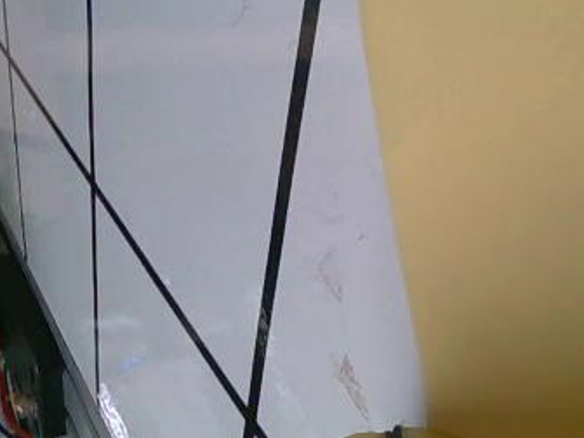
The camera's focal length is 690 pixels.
[INFO] the spot at (541, 317) or the spot at (388, 233) farther away: the spot at (388, 233)
[INFO] the spot at (482, 190) or the spot at (259, 390) farther away: the spot at (259, 390)
[INFO] the spot at (393, 174) or the spot at (188, 360) farther away: the spot at (188, 360)
[INFO] real distance the spot at (393, 174) to the spot at (358, 4): 2.1 cm
[INFO] distance from camera to the spot at (358, 4): 8.4 cm
[INFO] the spot at (388, 233) distance from the spot at (482, 190): 2.3 cm
[INFO] the spot at (188, 360) ↔ the spot at (259, 390) distance: 3.7 cm
